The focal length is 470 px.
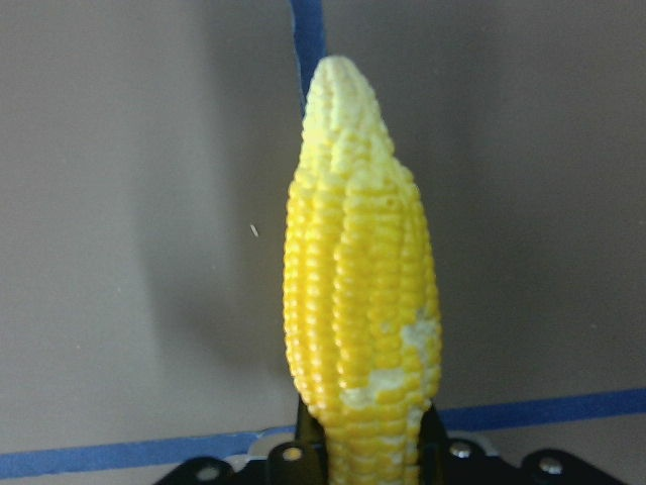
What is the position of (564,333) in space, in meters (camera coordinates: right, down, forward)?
(0.086, 0.032, 0.168)

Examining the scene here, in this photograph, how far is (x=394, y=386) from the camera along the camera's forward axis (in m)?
0.119

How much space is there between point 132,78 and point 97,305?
0.078 metres

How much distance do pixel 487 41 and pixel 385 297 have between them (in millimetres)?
94

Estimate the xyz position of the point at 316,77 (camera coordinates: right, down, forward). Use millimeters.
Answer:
(-3, -45, 127)

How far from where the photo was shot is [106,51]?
14.9 centimetres

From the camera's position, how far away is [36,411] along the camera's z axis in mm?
169

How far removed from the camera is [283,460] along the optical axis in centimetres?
11.0

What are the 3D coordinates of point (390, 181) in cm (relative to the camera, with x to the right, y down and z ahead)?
(1.7, -1.6, 12.1)

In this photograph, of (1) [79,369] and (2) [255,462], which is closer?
(2) [255,462]

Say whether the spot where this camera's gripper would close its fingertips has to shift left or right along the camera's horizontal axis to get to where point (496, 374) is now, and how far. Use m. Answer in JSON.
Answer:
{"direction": "right", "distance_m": 0.049}

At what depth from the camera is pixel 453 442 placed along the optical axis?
0.118 m

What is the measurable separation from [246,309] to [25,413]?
90mm

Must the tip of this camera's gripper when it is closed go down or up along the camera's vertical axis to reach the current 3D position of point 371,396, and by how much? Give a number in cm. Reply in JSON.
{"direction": "up", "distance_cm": 1.9}

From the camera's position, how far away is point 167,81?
0.151 meters

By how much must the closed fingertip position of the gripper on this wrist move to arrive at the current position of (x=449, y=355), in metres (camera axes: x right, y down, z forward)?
(0.032, -0.018, 0.008)

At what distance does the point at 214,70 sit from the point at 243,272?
6.7cm

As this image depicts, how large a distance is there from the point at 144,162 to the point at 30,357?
0.267ft

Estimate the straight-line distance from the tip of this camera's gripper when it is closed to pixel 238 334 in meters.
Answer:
0.051

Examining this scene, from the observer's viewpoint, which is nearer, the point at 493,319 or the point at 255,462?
the point at 255,462

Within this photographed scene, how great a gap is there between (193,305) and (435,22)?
0.124 m

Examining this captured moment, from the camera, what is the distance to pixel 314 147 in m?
0.124

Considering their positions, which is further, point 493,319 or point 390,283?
point 493,319

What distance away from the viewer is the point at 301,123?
0.155 m

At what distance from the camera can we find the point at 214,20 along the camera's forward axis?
0.149 m

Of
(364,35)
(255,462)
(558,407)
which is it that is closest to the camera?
(255,462)

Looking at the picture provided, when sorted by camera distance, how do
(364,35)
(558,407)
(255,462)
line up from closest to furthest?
(255,462) < (364,35) < (558,407)
